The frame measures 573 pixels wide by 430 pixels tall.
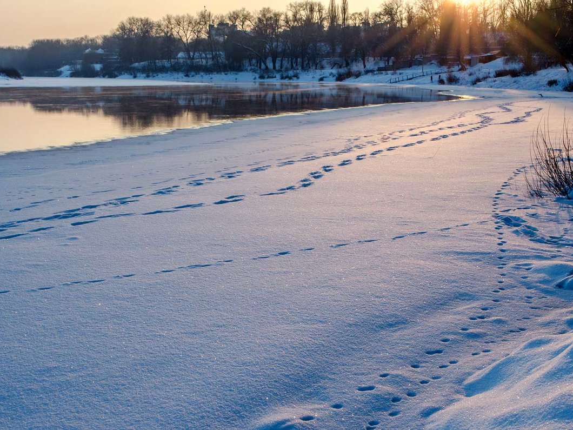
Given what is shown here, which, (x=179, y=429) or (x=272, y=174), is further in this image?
(x=272, y=174)

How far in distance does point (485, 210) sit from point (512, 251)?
4.56 feet

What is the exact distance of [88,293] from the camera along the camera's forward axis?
390 cm

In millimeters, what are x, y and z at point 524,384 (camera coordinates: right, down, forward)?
(1210, 861, 2628)

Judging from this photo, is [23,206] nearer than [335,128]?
Yes

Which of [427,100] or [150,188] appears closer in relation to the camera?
[150,188]

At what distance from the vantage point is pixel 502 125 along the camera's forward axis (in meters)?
14.4

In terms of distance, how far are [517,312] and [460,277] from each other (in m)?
0.63

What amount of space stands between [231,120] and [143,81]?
188 ft

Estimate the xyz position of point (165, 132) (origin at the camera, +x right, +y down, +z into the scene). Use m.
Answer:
(-3.46, -2.36, 14.68)

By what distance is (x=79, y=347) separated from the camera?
3137 mm

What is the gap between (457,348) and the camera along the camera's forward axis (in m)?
3.18

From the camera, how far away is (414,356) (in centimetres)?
308

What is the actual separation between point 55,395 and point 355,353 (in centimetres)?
169

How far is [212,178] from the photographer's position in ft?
26.7

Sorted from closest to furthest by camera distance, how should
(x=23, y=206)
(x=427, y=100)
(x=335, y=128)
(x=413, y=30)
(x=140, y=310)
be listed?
(x=140, y=310), (x=23, y=206), (x=335, y=128), (x=427, y=100), (x=413, y=30)

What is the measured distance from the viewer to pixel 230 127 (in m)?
15.5

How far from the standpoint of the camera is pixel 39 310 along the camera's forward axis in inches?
142

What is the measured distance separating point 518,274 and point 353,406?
2352mm

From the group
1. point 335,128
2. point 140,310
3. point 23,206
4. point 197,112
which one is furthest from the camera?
point 197,112

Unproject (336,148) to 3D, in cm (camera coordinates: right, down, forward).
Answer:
(108, -143, 1108)

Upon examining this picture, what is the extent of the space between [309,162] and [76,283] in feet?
19.4

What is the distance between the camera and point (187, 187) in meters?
7.52
